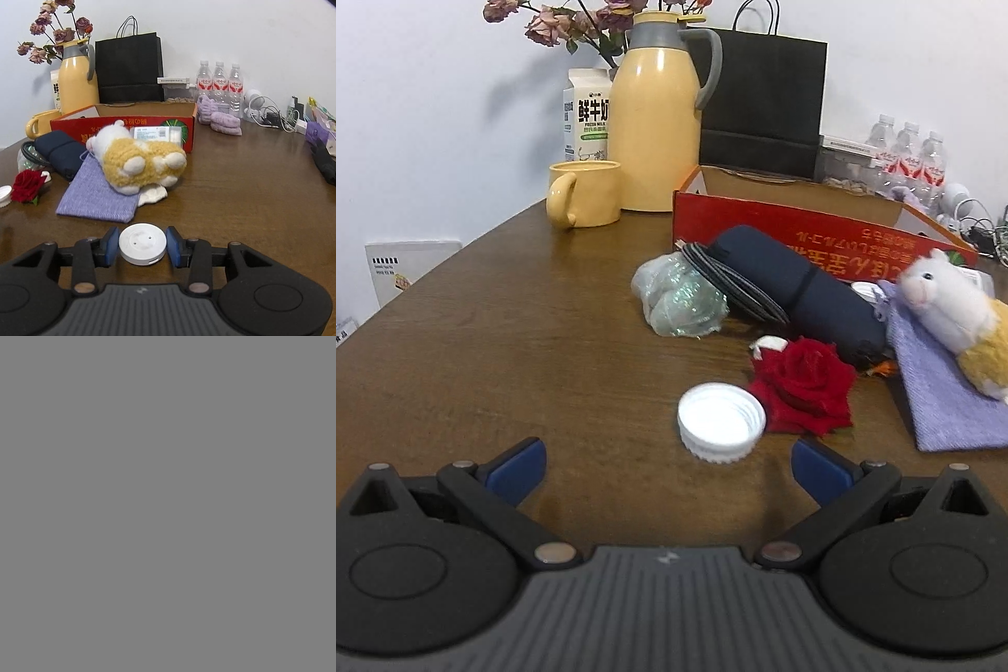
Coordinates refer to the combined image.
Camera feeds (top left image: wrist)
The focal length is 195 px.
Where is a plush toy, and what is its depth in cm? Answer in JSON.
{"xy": [142, 163], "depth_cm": 20.3}
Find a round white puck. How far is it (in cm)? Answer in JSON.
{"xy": [142, 243], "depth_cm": 14.0}
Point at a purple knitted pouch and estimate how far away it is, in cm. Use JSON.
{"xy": [98, 197], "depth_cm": 22.7}
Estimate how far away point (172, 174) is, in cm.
23.2
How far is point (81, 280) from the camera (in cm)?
6.0
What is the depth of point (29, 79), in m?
0.820
